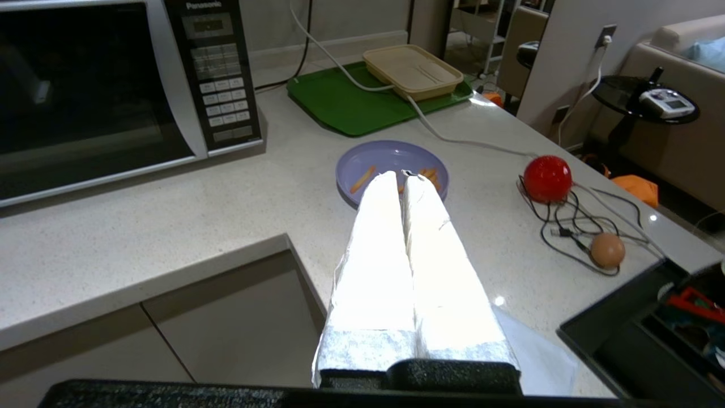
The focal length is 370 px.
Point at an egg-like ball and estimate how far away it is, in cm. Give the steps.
Position in the image: (608, 249)
Edges: (601, 268), (613, 234)
Span in the image = √((613 - 601)² + (268 - 234)²) = 36 px
Physical span ≈ 5.5 cm
Depth = focal length · physical span / span in the image = 370 · 5.5 / 36 = 56.5 cm
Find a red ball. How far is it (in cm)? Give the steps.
Position in the image: (547, 178)
Edges: (540, 156), (554, 203)
Span in the image = √((554 - 540)² + (203 - 156)²) = 49 px
Physical span ≈ 8.7 cm
Depth = focal length · physical span / span in the image = 370 · 8.7 / 49 = 65.7 cm
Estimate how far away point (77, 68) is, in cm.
47.1
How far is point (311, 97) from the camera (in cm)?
89.2
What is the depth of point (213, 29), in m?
0.506
